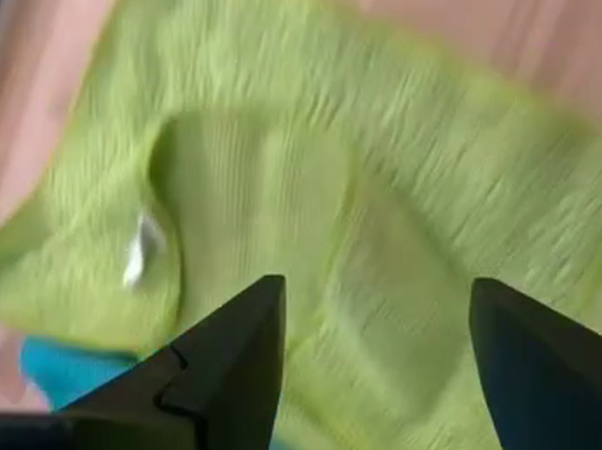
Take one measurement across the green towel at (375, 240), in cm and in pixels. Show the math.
Real size ~ 15.4 cm
Opposite edges: (280, 438), (462, 61)
Size in the image = sqrt((462 - 280)**2 + (438 - 61)**2) = 419 px
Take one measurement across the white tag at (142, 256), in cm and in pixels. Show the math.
Real size ~ 3.1 cm
Opposite edges: (132, 287), (155, 223)
Size in the image = sqrt((155 - 132)**2 + (287 - 223)**2) = 68 px
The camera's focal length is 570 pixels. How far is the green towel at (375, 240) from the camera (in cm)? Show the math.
Distance = focal length * real size / size in the image = 570 * 15.4 / 419 = 20.9 cm
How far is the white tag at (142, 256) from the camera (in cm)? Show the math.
Distance = focal length * real size / size in the image = 570 * 3.1 / 68 = 26.0 cm
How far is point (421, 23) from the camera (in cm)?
20.3
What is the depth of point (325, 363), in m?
0.211
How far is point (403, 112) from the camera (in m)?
0.206
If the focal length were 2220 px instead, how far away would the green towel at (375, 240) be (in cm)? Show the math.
Distance = focal length * real size / size in the image = 2220 * 15.4 / 419 = 81.6 cm
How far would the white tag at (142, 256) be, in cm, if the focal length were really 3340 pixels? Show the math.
Distance = focal length * real size / size in the image = 3340 * 3.1 / 68 = 152.3 cm
